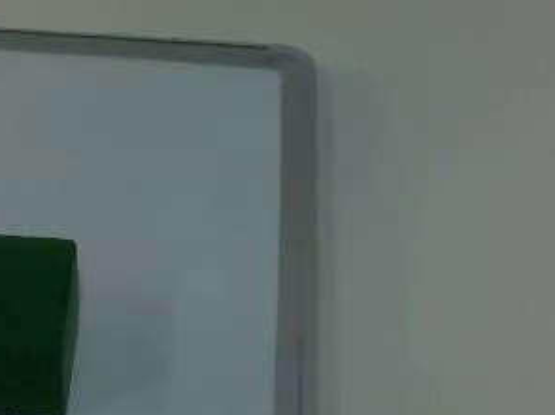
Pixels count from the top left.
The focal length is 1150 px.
Compute the depth of the surface at x=206, y=376 in camera coordinates. [centimetres] Answer in a sentence. The camera is 44.5 cm from the surface at x=206, y=376.
Determine the distance from the surface at x=418, y=114 to the surface at x=225, y=389. [centimetres] Tell me briefly. 19.2 cm or so.
Is the surface at x=463, y=138 nearer the camera than the green cube at x=2, y=321, or is it the reverse? Tell me briefly. Looks like the green cube at x=2, y=321.
what is distance between the green cube at x=2, y=321 and the surface at x=463, y=138
[centimetres] Tell me briefly. approx 25.8 cm
depth of the surface at x=427, y=36
[centimetres] Tell me briefly. Looks like 60.9 cm.
What is the distance between the camera and the surface at x=380, y=278? [centimetres] Tell me briefly. Around 49.2 cm.
Looking at this photo, what's the depth of the surface at x=418, y=114? [centimetres] Answer in a sentence. That's 56.8 cm.
What's the z-distance of the surface at x=225, y=389 from the camera? [centimetres] Answer in a sentence. The camera is 44.1 cm from the surface at x=225, y=389.
